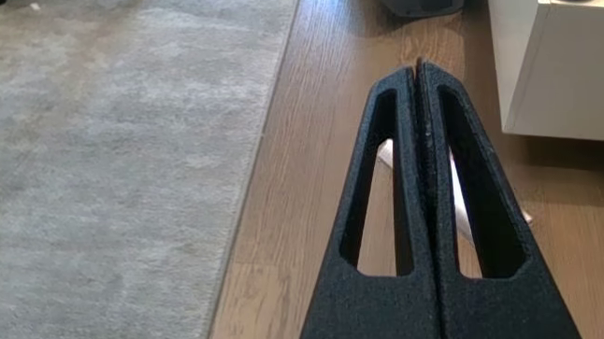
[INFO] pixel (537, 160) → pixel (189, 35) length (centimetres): 86
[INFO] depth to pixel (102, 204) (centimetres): 117
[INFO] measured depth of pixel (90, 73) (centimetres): 139
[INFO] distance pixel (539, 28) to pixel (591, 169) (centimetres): 41
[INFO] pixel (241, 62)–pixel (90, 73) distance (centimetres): 34
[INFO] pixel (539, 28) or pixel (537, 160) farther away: pixel (537, 160)
